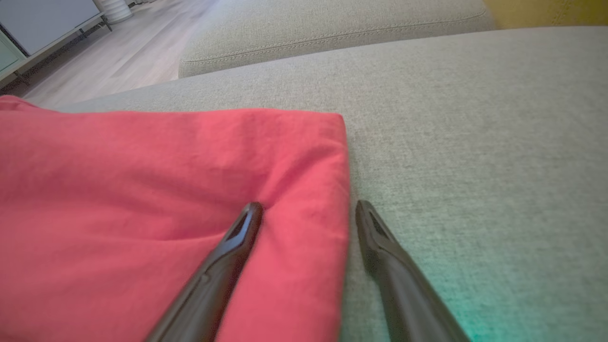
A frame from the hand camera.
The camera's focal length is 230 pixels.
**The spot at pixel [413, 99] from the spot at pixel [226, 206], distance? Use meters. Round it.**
0.13 meters

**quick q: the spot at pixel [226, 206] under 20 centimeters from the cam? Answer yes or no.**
yes

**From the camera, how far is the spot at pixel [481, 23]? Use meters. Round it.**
0.34 meters

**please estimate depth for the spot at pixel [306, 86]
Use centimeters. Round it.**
18 centimeters

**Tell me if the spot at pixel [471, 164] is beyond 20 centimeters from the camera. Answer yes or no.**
no

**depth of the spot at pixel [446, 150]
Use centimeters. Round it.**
12 centimeters

